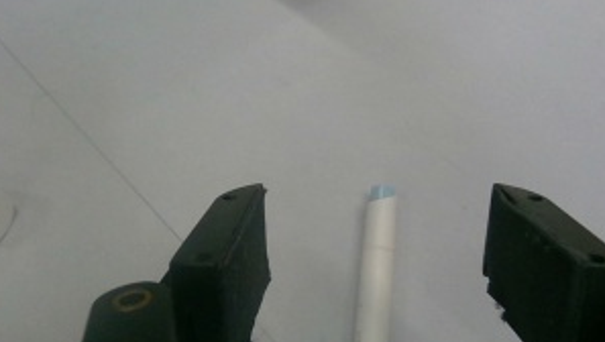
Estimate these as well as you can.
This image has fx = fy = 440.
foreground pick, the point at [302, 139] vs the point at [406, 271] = point at [406, 271]
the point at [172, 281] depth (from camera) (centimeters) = 7.1
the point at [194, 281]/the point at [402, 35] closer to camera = point at [194, 281]
